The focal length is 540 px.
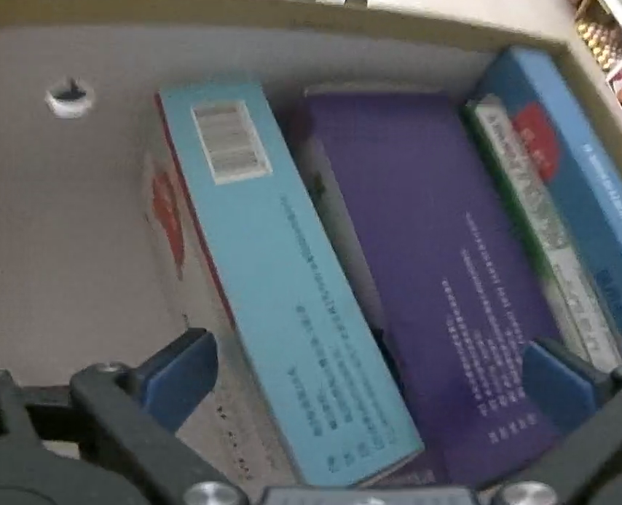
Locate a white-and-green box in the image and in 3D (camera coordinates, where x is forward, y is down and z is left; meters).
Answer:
(542,228), at (0.178, -0.008, -0.081)

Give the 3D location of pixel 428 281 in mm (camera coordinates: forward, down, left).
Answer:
(160, 9, -35)

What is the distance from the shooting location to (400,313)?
153 millimetres

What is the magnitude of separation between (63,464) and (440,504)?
0.05 metres

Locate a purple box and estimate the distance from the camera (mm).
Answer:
[438,257], 165 mm

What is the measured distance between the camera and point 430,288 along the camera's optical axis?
0.16 m

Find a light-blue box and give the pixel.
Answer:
(285, 273)

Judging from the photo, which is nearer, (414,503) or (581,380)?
(414,503)

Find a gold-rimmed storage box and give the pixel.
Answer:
(250, 6)

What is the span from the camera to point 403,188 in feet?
0.57

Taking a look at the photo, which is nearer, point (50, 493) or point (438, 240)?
point (50, 493)

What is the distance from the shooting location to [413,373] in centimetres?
14.6

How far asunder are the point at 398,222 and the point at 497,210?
4.2 centimetres

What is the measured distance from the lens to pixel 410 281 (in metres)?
0.16

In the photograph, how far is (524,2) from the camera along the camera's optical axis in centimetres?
187.2

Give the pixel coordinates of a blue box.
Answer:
(605,199)

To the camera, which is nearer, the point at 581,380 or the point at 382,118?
the point at 581,380

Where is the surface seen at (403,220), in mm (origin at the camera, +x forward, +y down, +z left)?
(167, -10, -29)

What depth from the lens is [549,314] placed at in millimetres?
169

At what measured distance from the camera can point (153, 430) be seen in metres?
0.08

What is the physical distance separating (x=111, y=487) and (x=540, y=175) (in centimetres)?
17.7
